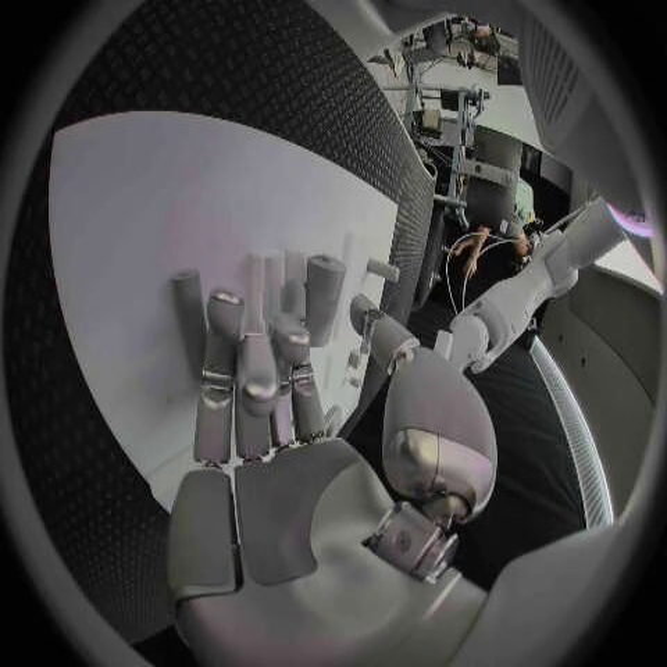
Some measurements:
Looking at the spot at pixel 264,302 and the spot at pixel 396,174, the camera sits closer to the spot at pixel 264,302.
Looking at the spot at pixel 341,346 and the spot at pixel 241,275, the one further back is the spot at pixel 341,346.
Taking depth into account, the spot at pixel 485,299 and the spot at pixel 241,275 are 0.45 m apart.
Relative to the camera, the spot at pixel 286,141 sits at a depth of 0.10 m.
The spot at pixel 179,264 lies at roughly 0.08 m from the camera.
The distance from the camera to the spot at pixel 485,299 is 0.32 m.
